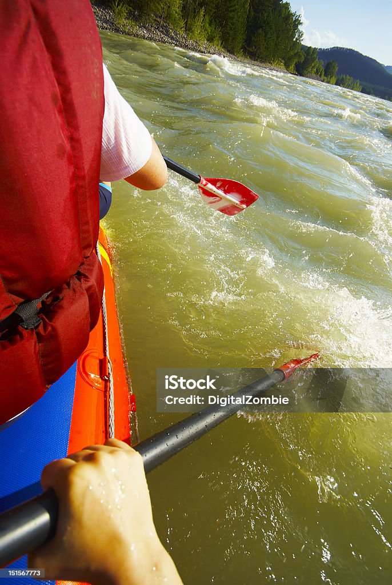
Estimate the distance between the camera and the black paddle shaft at (x=182, y=170).
[a] 2.21 m
[b] 7.97 m
[c] 4.20 m
[a]

